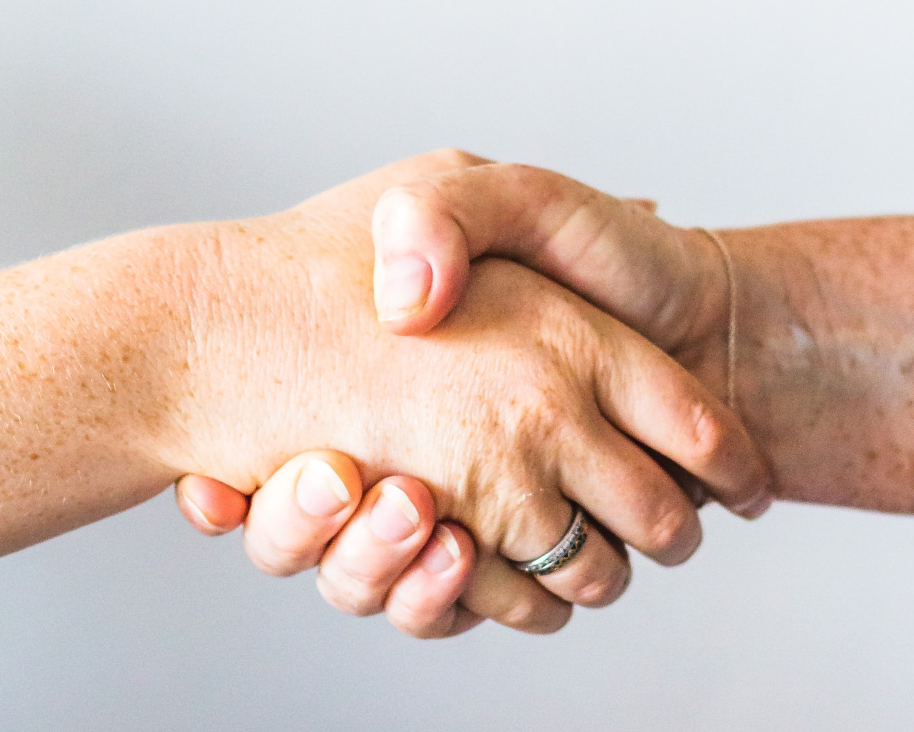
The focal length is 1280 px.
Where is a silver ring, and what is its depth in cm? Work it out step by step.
Location: (559, 548)
Edge pixels: (528, 574), (586, 523)
Apparent size = √((586 - 528)² + (574 - 523)²) = 77 px
True size ≈ 1.8 cm
Distance from the camera = focal length · true size / apparent size = 1280 · 1.8 / 77 = 29.9 cm
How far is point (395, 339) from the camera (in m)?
0.285
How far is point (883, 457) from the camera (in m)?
0.348
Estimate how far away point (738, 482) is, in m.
0.315
